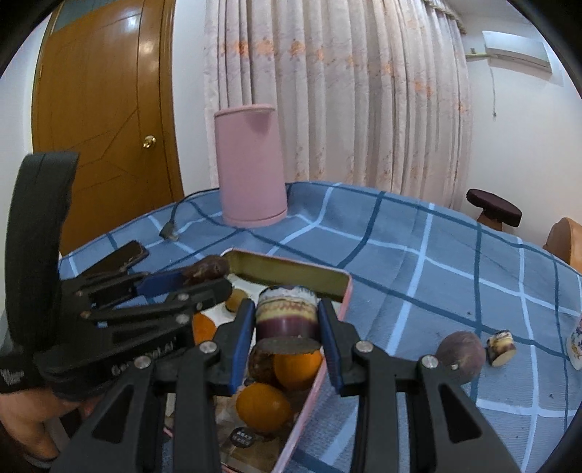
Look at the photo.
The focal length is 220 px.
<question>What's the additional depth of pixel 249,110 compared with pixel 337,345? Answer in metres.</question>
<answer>about 0.236 m</answer>
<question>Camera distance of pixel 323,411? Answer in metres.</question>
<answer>about 0.137 m</answer>
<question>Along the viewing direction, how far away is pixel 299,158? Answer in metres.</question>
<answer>about 1.041 m</answer>
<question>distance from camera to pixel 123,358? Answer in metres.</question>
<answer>about 0.063 m</answer>
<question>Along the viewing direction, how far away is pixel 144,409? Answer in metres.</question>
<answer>about 0.043 m</answer>
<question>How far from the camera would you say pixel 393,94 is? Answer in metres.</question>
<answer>about 1.036 m</answer>
